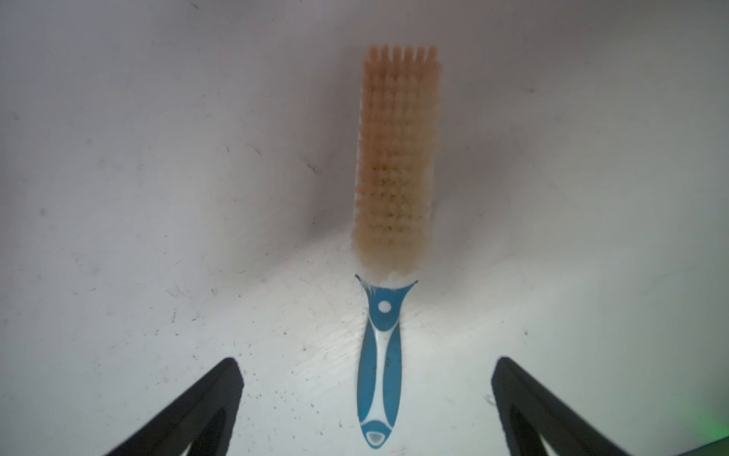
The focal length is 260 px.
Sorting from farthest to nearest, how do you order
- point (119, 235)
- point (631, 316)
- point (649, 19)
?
point (119, 235), point (631, 316), point (649, 19)

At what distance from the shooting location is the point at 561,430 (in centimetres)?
6.4

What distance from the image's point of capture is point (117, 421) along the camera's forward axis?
176mm

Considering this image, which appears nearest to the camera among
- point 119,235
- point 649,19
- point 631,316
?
point 649,19

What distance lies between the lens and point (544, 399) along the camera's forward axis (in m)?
0.072

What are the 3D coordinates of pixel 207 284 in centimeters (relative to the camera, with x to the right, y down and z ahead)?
(-9.2, 3.2, 14.9)

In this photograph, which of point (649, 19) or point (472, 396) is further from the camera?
point (472, 396)

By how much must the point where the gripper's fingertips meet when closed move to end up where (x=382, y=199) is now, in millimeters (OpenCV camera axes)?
(6, -60, 3)

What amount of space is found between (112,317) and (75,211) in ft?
0.208

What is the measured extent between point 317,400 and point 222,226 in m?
0.113

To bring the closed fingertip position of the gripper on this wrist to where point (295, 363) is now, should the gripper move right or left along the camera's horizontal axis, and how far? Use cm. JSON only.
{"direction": "left", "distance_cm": 4.3}

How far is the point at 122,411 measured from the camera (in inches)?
6.83

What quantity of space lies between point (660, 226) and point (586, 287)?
0.040 metres

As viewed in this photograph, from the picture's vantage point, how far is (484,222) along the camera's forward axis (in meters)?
0.127

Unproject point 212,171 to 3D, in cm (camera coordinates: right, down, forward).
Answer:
(-8.2, -2.6, 13.6)

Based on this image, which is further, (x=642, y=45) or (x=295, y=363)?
(x=295, y=363)

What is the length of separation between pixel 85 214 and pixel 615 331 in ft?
0.970

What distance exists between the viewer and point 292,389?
0.515 feet

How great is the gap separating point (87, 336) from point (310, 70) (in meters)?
0.209

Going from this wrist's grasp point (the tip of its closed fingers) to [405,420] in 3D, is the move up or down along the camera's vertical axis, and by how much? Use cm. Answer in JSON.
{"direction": "down", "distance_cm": 5.9}

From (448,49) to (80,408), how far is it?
1.015 feet

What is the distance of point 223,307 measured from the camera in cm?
15.1

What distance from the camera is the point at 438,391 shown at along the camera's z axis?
14.8cm

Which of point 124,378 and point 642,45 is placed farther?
point 124,378

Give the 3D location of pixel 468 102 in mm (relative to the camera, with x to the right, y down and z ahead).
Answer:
(47, -53, 118)

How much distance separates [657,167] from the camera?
0.115 meters

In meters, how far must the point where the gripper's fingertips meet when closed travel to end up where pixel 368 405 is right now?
0.063
